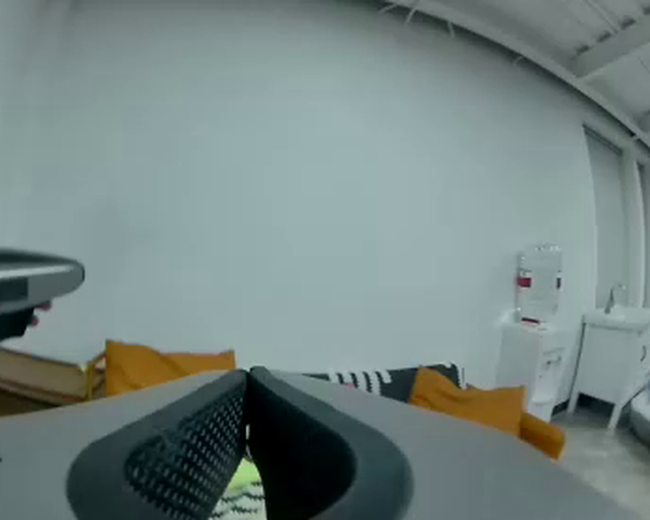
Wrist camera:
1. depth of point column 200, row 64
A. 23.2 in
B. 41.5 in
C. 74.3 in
B
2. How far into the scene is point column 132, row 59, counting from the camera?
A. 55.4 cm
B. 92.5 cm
B
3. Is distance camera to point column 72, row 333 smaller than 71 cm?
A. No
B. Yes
A
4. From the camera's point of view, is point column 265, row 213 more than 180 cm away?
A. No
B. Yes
A
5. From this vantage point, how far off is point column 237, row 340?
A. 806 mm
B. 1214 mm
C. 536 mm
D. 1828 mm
B
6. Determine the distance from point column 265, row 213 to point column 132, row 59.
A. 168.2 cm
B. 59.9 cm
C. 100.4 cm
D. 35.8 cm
C
